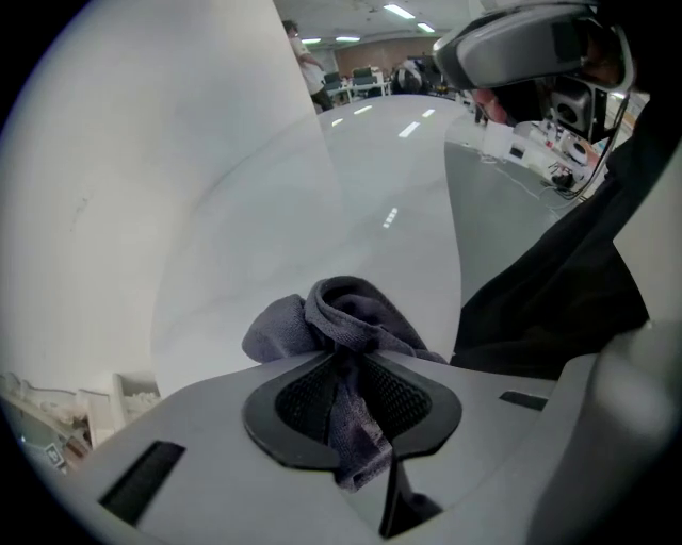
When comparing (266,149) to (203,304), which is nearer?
(203,304)

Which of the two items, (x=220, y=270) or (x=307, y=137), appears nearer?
(x=220, y=270)

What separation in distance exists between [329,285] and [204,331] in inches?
6.45

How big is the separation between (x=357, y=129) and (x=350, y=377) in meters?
0.449

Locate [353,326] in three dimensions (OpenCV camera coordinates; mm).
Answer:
(5, 34, 97)

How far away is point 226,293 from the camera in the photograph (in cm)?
15.9

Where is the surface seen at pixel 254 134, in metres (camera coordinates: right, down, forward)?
(-0.289, -0.437, 0.376)

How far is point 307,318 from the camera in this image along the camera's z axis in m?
0.099

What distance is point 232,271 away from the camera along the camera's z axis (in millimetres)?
169

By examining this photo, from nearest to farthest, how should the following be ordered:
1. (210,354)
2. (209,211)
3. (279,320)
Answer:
(279,320) → (210,354) → (209,211)

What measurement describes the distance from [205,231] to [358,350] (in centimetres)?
32.1

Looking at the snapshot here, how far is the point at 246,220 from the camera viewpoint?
0.683 feet

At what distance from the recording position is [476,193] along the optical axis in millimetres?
1047

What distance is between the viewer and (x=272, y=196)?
0.221 meters

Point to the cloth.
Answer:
(352, 314)

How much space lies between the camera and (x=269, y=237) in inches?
7.20

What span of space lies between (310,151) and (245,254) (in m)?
0.247

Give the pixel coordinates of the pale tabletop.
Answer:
(373, 193)

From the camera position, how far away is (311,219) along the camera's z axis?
0.616ft
